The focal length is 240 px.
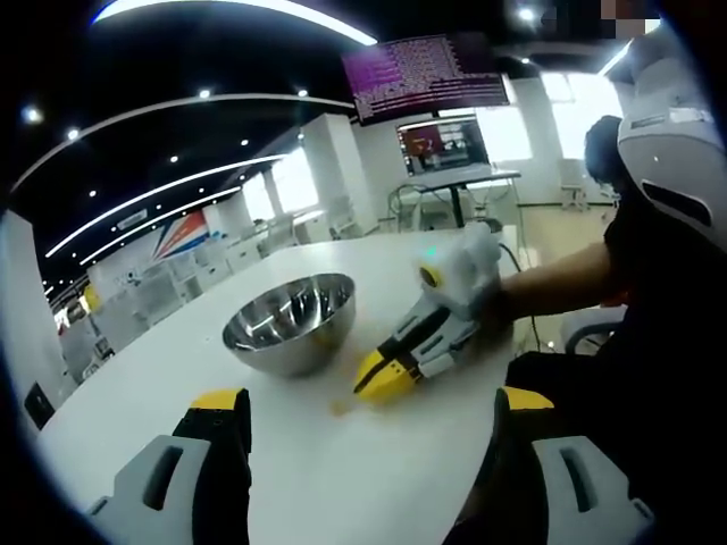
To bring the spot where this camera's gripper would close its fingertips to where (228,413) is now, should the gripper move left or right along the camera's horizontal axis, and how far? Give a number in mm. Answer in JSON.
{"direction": "left", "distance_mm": 54}

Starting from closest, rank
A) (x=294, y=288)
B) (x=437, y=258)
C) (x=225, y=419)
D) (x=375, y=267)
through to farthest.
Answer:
(x=225, y=419) < (x=437, y=258) < (x=294, y=288) < (x=375, y=267)

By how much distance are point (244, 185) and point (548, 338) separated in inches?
253.37

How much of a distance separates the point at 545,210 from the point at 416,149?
12.751 feet

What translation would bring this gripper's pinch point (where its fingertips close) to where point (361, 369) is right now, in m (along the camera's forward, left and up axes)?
(0.119, 0.008, -0.047)

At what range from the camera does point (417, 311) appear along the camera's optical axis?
263 mm

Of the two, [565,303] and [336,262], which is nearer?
[565,303]

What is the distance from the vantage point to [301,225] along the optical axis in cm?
294.5

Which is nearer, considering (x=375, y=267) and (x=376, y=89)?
(x=375, y=267)

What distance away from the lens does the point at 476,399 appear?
203mm

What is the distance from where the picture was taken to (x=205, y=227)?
5273 millimetres

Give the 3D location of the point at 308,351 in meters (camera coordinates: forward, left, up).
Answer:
(0.248, 0.069, -0.081)

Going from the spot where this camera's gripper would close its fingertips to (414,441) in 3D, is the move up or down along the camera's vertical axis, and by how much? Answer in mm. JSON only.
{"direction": "down", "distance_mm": 99}

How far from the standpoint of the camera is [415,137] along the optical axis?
32.58 inches

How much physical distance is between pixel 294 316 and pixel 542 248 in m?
2.670

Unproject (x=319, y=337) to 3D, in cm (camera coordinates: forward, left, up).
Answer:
(24.9, 5.6, -6.5)

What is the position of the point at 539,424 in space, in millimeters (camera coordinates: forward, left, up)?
(63, -65, -57)

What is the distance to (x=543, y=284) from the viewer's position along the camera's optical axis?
243 mm

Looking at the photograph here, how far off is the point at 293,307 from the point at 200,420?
1.034ft

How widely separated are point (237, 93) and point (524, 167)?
15.160 feet

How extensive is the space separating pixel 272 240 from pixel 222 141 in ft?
8.704

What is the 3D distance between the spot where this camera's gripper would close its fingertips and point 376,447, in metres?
0.123

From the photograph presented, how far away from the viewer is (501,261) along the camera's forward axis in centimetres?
46.5

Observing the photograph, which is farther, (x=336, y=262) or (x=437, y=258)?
(x=336, y=262)

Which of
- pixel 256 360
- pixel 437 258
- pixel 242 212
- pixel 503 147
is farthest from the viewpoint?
pixel 242 212

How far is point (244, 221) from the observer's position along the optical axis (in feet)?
18.357

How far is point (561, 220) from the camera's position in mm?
2688
